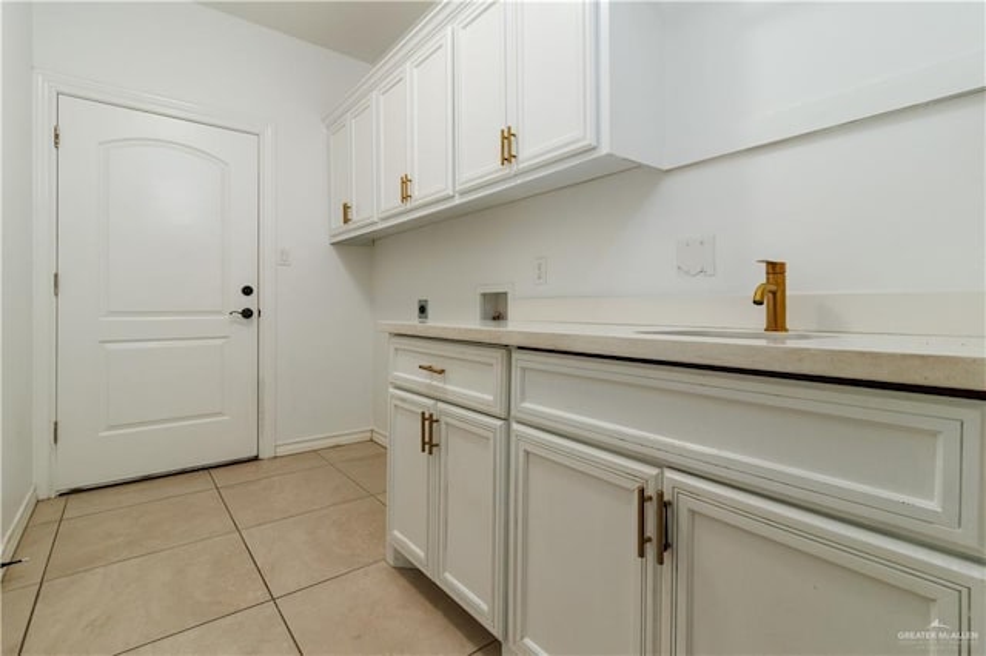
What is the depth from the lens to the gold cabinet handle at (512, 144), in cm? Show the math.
Edges: (511, 125), (512, 162)
Real size across the view ≈ 12.7 cm
Apparent size = √((512 − 511)² + (162 − 125)²) = 37 px
Focal length ≈ 450 px
Depth = focal length × real size / apparent size = 450 × 12.7 / 37 = 154.5 cm
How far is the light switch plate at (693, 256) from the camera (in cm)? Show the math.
Edges: (695, 236), (695, 276)
Real size across the view ≈ 12.1 cm
Apparent size = 276 − 236 = 40 px
Depth = focal length × real size / apparent size = 450 × 12.1 / 40 = 136.1 cm
